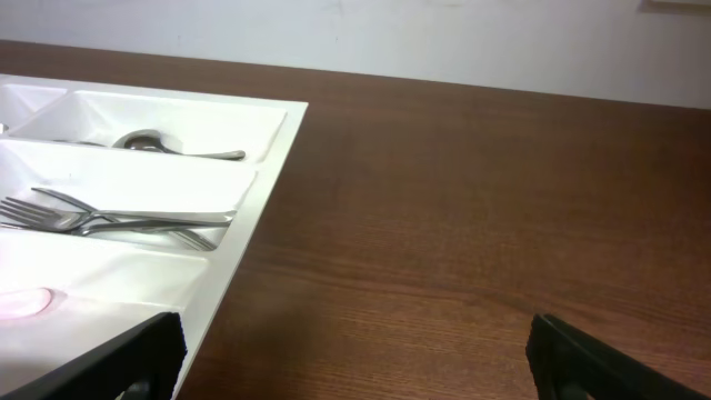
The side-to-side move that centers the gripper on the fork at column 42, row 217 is 27.0 cm left.
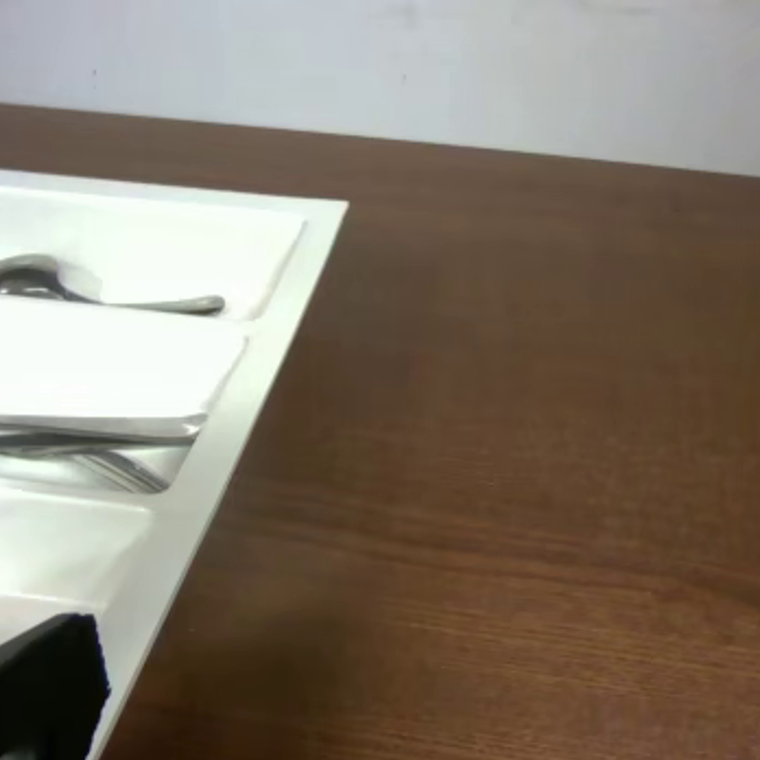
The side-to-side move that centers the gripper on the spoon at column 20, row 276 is 23.3 cm left.
